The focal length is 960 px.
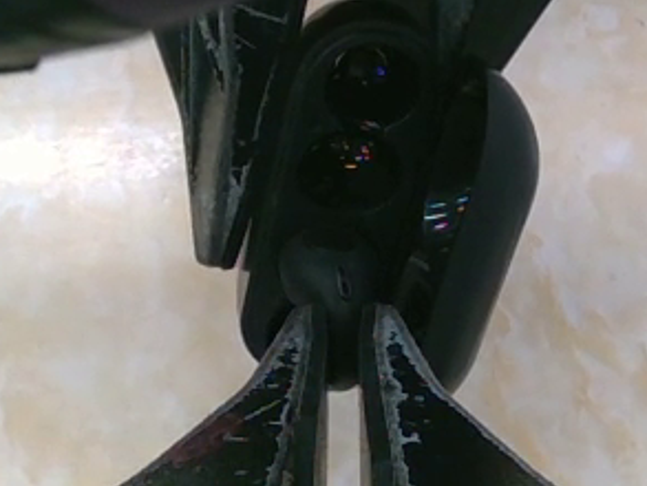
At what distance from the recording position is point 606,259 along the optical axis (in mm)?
372

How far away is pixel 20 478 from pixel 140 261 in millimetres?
83

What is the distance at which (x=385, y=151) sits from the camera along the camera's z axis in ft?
0.491

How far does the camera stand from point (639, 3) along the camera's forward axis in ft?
1.355

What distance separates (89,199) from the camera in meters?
0.355

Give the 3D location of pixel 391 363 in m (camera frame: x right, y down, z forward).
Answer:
(0.008, 0.014, 0.117)

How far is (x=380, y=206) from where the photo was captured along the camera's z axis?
0.151m

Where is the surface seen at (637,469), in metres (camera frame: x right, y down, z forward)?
(0.115, 0.082, 0.347)

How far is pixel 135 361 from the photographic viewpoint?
13.33 inches

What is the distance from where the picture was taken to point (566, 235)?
0.373 metres

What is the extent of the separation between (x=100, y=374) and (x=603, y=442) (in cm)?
18.2

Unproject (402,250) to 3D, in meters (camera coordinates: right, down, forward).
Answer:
(0.013, 0.001, 0.150)

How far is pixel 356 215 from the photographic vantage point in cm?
15.2

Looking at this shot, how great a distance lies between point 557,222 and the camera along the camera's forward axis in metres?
0.374

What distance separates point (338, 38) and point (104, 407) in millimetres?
223
